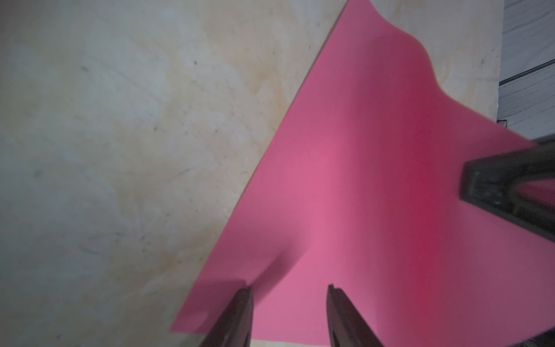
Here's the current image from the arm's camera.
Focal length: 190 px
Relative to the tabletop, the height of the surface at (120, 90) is 0.0 cm.
